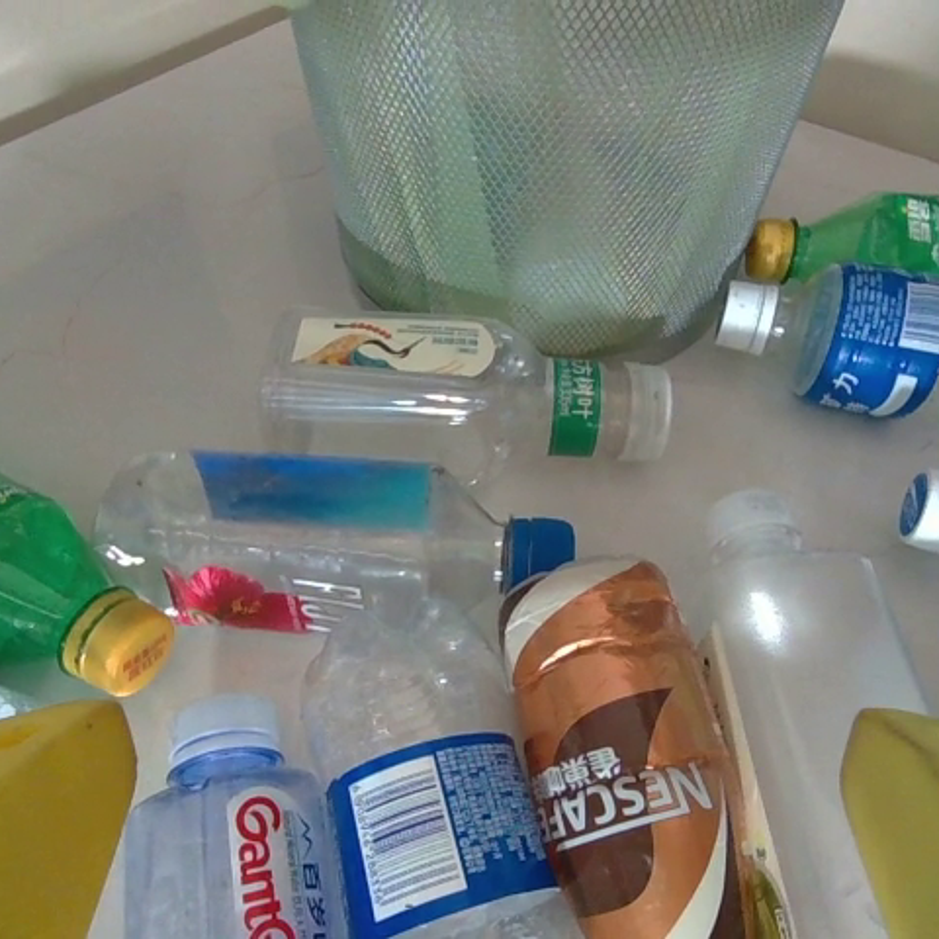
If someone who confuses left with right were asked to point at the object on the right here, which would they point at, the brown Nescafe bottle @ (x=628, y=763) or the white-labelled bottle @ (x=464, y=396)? the white-labelled bottle
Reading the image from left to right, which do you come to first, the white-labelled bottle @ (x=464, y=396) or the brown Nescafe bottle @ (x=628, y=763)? the white-labelled bottle
